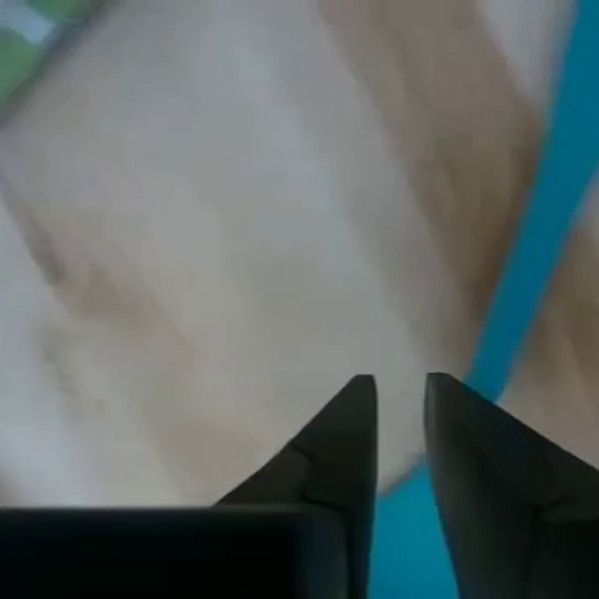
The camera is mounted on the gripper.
Prompt: Give me the fingertip distance to the blue spoon near [579, 183]. A rough figure will do.
Response: 54 millimetres

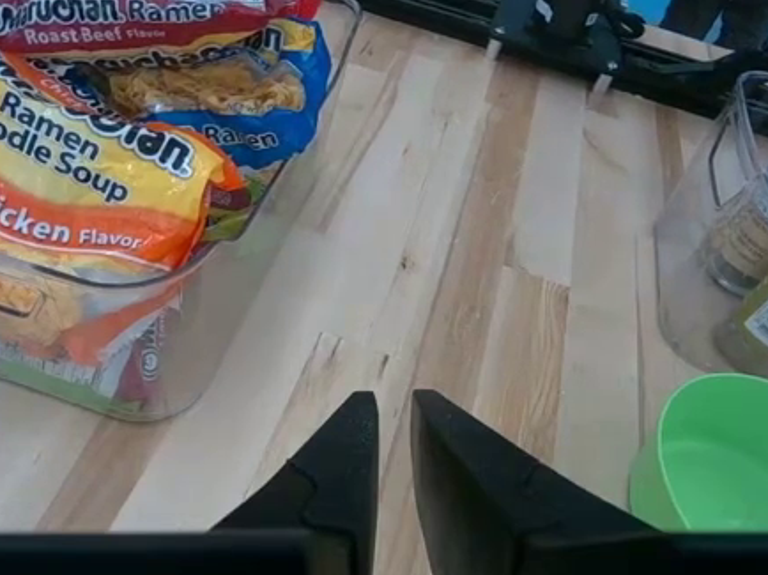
Prompt: Give me the fingertip distance to the bowl near [752, 471]. A rough figure will do.
Response: 279 millimetres

